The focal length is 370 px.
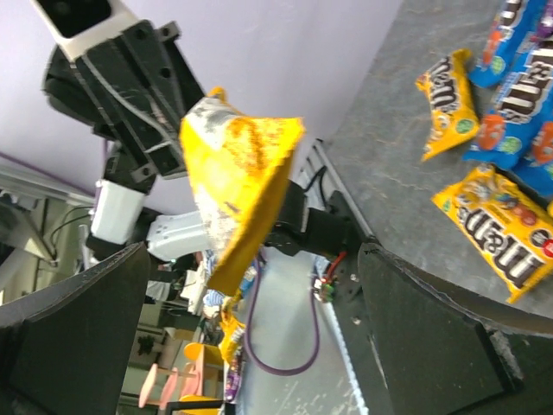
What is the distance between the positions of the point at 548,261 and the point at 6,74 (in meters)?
0.83

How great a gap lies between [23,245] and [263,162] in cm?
85.8

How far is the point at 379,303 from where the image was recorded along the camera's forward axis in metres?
0.13

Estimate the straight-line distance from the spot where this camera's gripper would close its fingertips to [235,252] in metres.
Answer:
0.02

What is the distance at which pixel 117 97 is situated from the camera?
239mm

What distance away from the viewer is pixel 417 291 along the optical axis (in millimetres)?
98

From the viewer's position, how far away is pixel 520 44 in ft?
1.09

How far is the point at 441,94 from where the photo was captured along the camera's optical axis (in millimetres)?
394

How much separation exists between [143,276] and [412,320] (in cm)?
9.5

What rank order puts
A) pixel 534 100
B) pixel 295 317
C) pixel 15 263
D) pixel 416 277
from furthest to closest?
pixel 15 263
pixel 295 317
pixel 534 100
pixel 416 277

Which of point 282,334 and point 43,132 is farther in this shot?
point 43,132

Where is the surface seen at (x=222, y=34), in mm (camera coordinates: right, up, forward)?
(-99, 317, 678)

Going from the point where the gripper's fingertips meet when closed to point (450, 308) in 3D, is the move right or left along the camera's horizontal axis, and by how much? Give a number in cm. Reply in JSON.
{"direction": "right", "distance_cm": 4.8}

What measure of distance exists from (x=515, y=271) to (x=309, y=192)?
478 mm

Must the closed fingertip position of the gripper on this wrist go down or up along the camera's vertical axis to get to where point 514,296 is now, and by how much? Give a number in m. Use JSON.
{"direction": "down", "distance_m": 0.046}

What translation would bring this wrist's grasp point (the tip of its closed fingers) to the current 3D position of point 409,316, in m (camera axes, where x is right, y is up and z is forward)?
(0.046, -0.013, -0.046)

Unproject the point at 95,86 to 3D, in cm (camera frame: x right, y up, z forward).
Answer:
(-12.5, 8.3, 25.0)

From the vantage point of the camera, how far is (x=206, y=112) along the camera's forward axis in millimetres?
184

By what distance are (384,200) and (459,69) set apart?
0.17 m

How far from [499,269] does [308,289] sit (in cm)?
36.0

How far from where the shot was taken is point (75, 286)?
0.09 meters

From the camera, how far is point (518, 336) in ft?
0.20

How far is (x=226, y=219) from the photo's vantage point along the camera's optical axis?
0.13 meters

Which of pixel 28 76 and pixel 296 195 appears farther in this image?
pixel 28 76

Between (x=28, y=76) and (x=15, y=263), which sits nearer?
(x=28, y=76)

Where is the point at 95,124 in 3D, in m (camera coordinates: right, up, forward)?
(-0.175, 0.080, 0.350)

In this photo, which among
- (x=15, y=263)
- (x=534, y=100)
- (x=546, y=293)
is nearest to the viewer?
(x=546, y=293)
